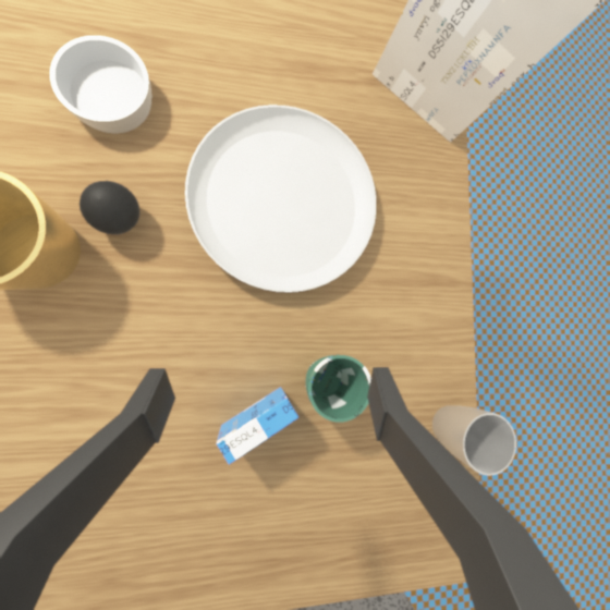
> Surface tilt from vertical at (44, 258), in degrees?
5°
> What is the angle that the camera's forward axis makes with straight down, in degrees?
11°
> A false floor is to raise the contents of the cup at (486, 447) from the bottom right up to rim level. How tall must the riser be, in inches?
1.9 in
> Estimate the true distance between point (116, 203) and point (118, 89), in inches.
4.6 in
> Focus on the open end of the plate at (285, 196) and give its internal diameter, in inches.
6.5 in
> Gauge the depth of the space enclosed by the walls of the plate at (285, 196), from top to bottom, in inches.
0.5 in
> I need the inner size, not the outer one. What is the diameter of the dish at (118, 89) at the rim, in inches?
2.6 in
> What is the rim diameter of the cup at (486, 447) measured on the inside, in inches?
1.8 in
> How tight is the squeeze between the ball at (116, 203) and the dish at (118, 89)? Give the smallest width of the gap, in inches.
2.0 in
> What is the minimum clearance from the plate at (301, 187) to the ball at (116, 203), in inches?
1.4 in
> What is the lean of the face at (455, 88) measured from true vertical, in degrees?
0°
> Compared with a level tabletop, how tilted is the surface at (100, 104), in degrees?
0°
